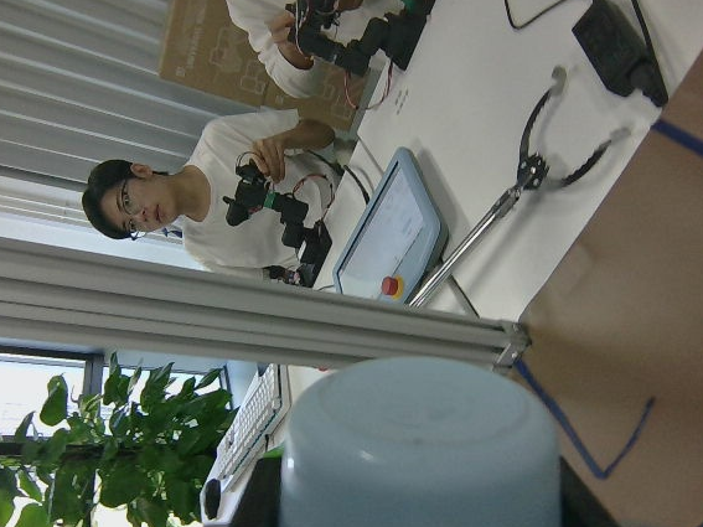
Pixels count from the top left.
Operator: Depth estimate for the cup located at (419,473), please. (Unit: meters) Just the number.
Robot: 0.099
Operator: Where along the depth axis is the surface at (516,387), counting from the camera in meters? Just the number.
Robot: 0.126
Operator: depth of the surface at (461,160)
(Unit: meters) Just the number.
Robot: 0.861
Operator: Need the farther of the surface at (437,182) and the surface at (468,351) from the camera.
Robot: surface at (437,182)
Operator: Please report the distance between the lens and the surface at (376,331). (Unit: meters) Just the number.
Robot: 0.506
